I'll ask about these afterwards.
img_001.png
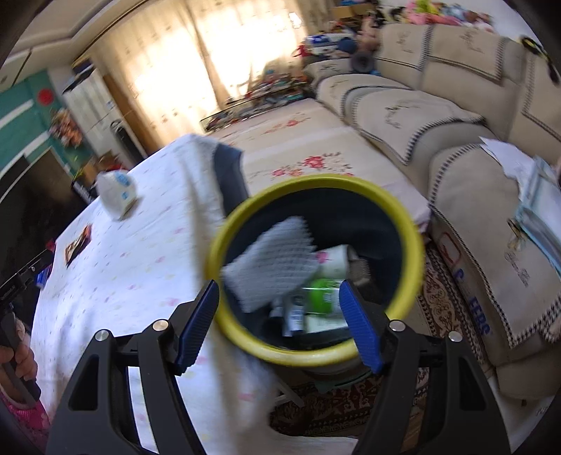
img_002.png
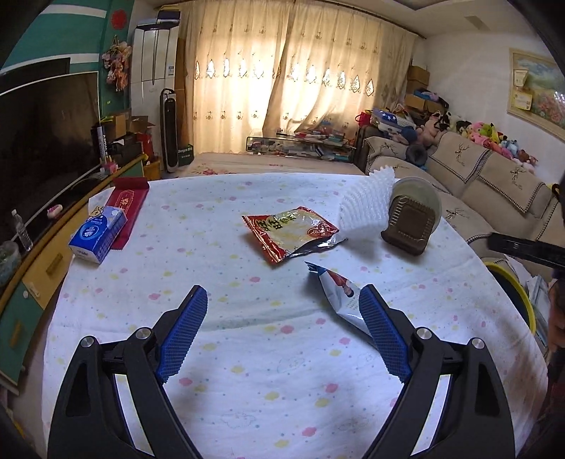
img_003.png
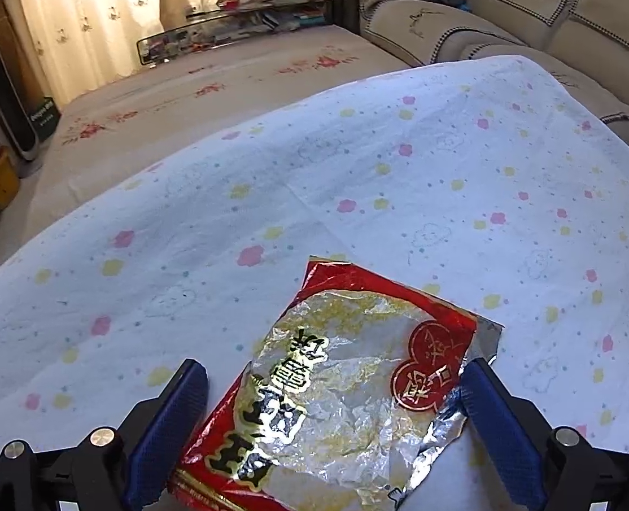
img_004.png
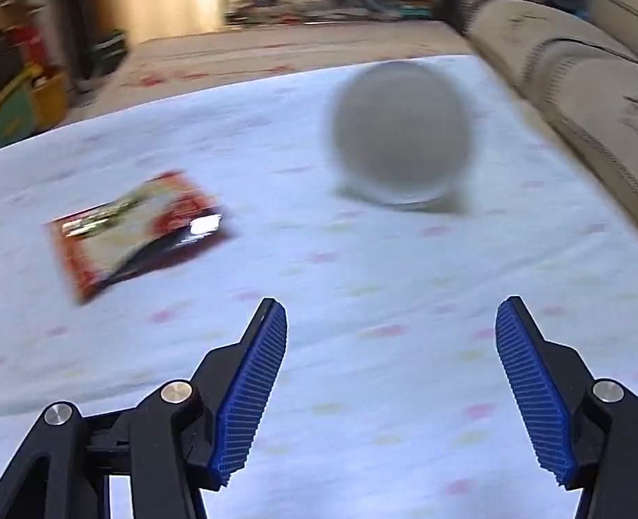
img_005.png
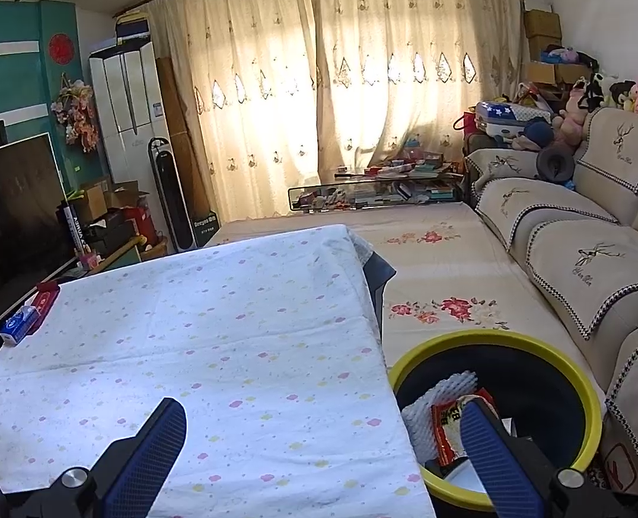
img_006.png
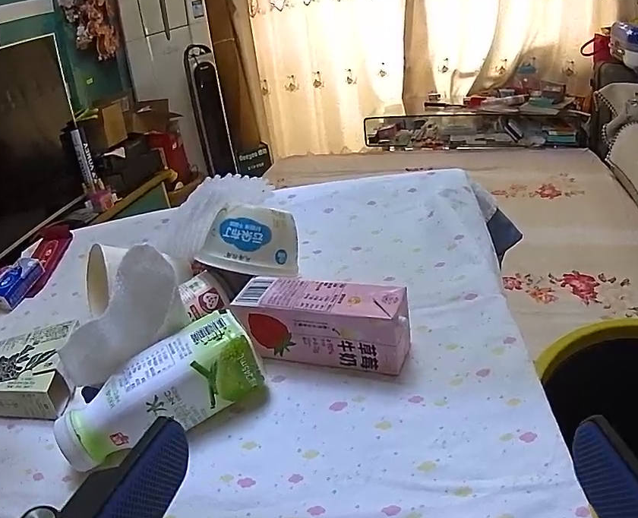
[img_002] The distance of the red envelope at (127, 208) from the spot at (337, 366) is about 31.4 cm.
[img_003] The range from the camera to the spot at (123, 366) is 11.8 cm.
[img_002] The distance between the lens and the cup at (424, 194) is 25.8 cm.
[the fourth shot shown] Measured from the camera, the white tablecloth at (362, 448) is 17.0 cm away.
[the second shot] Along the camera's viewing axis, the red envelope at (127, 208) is 25.2 cm out.
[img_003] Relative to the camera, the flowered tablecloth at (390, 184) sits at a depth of 16.3 cm.
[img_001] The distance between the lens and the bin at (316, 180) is 27.7 cm.
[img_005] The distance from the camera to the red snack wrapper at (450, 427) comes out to 35.0 cm.
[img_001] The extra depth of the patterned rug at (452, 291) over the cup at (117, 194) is 36.7 cm.
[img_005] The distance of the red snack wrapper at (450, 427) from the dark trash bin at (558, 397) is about 13.0 cm.
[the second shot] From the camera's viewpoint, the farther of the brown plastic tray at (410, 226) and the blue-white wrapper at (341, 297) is the brown plastic tray.
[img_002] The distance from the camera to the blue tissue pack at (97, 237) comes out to 18.4 cm.
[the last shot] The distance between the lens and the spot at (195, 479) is 25.2 cm.
